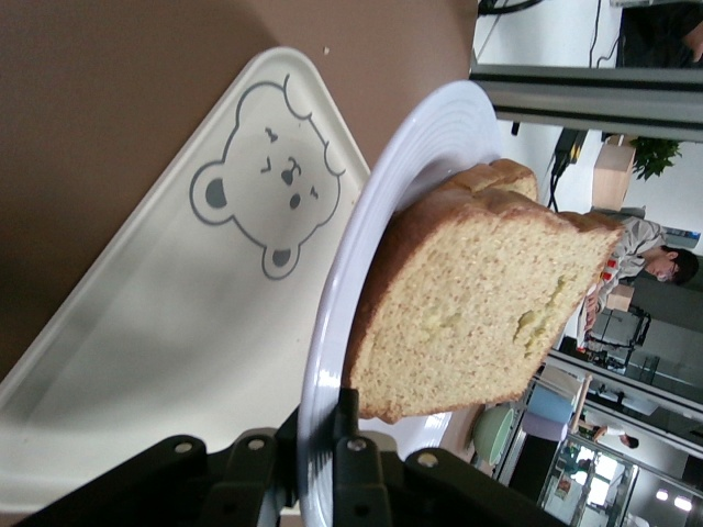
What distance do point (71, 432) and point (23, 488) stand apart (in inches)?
1.07

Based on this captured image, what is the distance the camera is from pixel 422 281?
160 mm

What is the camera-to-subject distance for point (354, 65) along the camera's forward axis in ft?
0.983

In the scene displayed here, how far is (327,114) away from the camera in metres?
0.284

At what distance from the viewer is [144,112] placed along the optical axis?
0.195m

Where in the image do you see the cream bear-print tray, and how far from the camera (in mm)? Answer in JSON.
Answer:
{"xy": [166, 328], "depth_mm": 233}

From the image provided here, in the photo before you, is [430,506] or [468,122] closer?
[430,506]

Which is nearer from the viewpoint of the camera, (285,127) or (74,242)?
(74,242)

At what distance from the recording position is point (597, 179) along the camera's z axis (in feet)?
4.431

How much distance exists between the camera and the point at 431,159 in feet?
0.575

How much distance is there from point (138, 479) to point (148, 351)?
0.140m

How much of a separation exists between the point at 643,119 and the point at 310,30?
0.278 m

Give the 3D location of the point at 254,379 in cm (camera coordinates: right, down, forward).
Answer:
(-7.2, 8.0, 30.4)

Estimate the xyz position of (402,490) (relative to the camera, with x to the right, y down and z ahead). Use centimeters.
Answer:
(1.2, 5.6, 10.8)

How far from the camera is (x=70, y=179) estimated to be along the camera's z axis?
0.584 ft

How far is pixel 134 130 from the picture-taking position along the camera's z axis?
0.635 feet

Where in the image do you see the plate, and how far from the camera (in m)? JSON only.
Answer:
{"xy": [441, 120], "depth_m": 0.166}

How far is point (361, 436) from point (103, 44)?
18.4 centimetres

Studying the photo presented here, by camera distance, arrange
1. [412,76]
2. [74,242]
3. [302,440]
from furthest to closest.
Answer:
1. [412,76]
2. [74,242]
3. [302,440]
